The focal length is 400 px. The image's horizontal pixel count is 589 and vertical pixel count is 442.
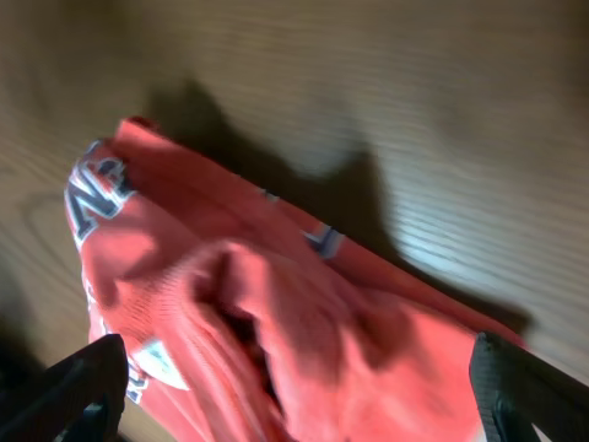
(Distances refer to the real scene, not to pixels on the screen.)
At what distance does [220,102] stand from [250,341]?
13.3cm

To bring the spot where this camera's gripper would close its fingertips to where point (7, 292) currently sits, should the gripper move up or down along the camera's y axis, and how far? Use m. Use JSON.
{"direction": "down", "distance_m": 0.035}

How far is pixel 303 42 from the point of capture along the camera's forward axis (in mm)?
192

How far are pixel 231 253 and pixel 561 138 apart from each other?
0.135 m

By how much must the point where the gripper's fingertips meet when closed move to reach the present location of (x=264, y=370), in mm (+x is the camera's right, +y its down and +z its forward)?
(-12, 25, 65)

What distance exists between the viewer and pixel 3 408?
2.41 inches

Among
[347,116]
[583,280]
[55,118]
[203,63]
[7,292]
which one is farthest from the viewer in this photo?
[7,292]

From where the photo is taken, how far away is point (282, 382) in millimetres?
152

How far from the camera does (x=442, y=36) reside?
163mm

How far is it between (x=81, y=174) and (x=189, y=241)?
6.7 centimetres

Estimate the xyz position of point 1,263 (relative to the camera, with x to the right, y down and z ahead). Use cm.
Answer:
(-28.0, 4.1, 37.9)

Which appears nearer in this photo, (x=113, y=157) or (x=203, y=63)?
(x=113, y=157)

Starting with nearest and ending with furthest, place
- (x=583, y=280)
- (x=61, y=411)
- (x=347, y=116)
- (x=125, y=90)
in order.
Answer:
(x=61, y=411)
(x=583, y=280)
(x=347, y=116)
(x=125, y=90)

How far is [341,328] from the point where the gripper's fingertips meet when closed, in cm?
6.9

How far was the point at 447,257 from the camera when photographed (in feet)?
0.592

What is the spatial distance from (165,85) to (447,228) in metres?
0.180

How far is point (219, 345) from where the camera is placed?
0.154 metres

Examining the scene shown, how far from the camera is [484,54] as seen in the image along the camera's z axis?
157 millimetres

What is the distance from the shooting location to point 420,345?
163 mm

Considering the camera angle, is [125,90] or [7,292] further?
[7,292]

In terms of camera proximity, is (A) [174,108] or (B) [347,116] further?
(A) [174,108]

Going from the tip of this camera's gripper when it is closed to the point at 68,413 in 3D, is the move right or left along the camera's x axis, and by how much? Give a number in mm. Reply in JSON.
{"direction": "left", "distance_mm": 41}

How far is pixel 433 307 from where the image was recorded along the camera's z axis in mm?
175

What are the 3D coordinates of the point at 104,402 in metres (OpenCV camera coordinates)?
(-0.041, 0.039, 0.085)

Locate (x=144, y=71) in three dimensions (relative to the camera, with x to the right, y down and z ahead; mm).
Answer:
(-93, -92, 244)

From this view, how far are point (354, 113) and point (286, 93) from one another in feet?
0.124

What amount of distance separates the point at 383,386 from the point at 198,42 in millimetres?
198
